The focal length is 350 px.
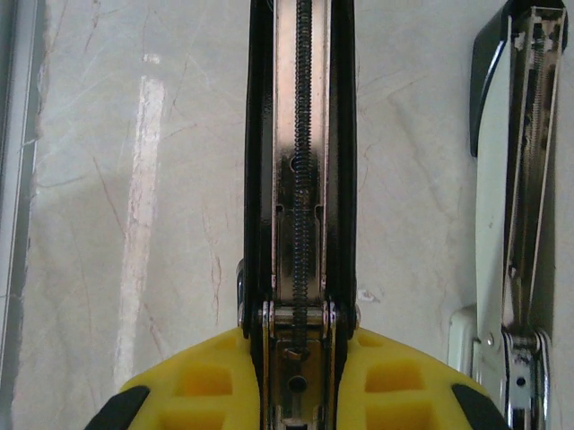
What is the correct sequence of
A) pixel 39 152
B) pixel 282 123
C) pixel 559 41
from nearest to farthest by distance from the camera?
1. pixel 282 123
2. pixel 559 41
3. pixel 39 152

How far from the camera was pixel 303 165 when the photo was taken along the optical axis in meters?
0.081

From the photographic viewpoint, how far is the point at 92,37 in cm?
16.6

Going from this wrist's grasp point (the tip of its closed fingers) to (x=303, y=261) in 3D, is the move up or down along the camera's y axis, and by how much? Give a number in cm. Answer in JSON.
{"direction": "up", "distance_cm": 2.5}

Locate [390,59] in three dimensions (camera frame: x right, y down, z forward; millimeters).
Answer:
(51, -74, 166)

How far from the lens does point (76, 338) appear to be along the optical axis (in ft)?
0.545

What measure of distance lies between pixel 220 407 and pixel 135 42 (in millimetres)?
168

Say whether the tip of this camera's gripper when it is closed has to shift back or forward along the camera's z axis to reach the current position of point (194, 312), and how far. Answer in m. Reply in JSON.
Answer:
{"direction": "forward", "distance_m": 0.073}

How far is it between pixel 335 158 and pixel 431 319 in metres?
0.118

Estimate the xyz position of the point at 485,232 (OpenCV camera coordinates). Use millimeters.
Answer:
(88, 7, 151)

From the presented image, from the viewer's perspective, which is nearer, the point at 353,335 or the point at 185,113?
the point at 353,335

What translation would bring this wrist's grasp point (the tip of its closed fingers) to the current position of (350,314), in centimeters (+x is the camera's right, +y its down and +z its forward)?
(1.4, -1.2, -1.1)

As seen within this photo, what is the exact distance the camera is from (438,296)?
166mm

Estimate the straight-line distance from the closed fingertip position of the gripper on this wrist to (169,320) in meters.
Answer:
0.093

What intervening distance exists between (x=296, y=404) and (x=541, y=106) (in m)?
0.148

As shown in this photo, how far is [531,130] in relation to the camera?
142 millimetres

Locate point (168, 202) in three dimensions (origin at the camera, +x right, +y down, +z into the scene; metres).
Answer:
(-0.054, -0.006, 0.166)

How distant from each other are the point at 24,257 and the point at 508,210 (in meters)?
0.217

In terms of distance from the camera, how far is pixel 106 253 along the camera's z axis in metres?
0.166

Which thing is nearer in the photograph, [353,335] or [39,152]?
[353,335]

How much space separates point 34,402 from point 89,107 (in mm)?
143

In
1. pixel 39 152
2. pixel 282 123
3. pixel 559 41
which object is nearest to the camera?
pixel 282 123

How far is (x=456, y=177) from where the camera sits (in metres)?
0.166

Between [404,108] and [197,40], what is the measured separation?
103mm

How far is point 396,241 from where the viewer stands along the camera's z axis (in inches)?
6.54

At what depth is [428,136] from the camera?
16.6 cm

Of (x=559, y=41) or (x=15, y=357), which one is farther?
(x=15, y=357)
